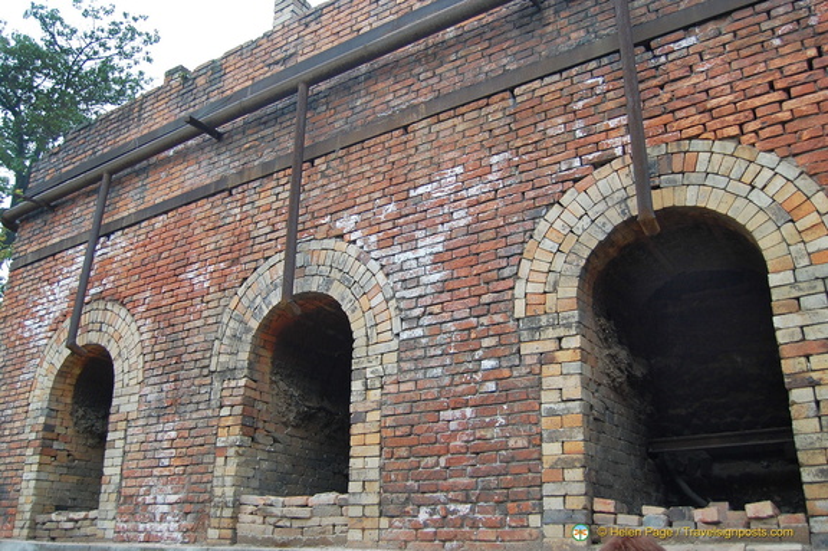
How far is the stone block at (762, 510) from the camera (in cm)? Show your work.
Edges: (745, 513), (777, 508)
Actual size ≈ 18.3 cm
Size in pixels = √((777 − 745)² + (513 − 508)²) = 32 px
Focal length ≈ 750 px
Depth = focal length × actual size / size in pixels = 750 × 18.3 / 32 = 428.9 cm
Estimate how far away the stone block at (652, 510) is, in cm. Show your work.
Edges: (641, 510), (667, 509)
Actual size ≈ 15.7 cm
Size in pixels = √((667 − 641)² + (510 − 509)²) = 26 px
Depth = focal length × actual size / size in pixels = 750 × 15.7 / 26 = 452.9 cm
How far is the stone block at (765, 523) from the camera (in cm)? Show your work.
Edges: (749, 525), (778, 522)
Actual size ≈ 15.9 cm
Size in pixels = √((778 − 749)² + (525 − 522)²) = 29 px
Depth = focal length × actual size / size in pixels = 750 × 15.9 / 29 = 411.2 cm
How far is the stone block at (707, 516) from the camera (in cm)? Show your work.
Edges: (693, 515), (720, 515)
Actual size ≈ 15.6 cm
Size in pixels = 720 − 693 = 27 px
Depth = focal length × actual size / size in pixels = 750 × 15.6 / 27 = 433.3 cm
